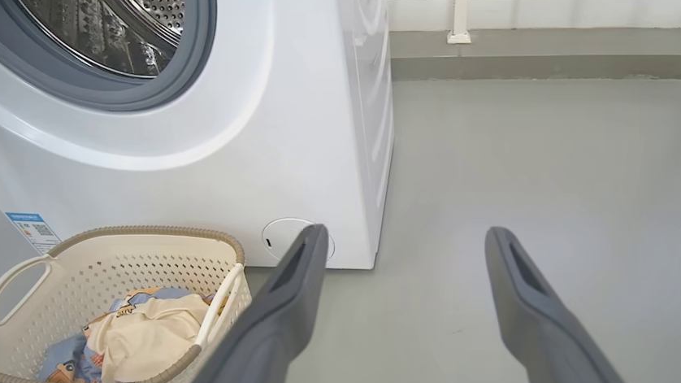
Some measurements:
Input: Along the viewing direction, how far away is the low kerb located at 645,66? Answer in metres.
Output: 0.998 metres
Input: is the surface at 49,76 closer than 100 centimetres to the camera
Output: yep
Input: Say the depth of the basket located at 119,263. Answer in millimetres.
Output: 617 millimetres
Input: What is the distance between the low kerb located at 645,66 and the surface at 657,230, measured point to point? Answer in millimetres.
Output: 671 millimetres
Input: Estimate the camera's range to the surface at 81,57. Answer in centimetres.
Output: 53.2 centimetres
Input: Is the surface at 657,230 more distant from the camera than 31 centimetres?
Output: yep
